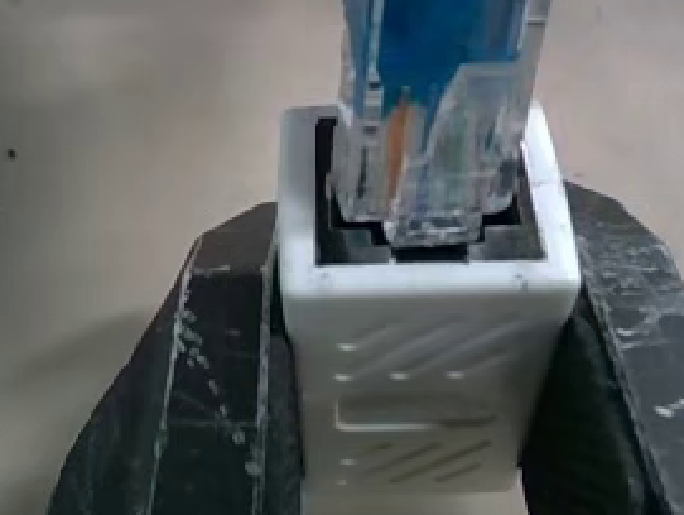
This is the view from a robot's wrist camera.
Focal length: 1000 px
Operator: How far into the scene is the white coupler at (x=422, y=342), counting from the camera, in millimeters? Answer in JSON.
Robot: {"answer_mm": 76}
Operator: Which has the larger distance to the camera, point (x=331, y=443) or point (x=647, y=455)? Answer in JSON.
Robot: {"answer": "point (x=331, y=443)"}
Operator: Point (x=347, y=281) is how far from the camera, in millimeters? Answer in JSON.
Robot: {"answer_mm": 73}
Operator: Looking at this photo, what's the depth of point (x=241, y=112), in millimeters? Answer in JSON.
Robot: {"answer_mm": 135}
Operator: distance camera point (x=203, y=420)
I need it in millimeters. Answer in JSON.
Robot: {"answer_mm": 66}
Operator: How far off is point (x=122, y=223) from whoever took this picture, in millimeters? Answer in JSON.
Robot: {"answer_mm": 121}
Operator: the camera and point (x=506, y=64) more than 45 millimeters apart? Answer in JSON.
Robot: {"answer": true}
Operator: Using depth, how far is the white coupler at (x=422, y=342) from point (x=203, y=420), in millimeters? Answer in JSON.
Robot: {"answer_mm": 19}
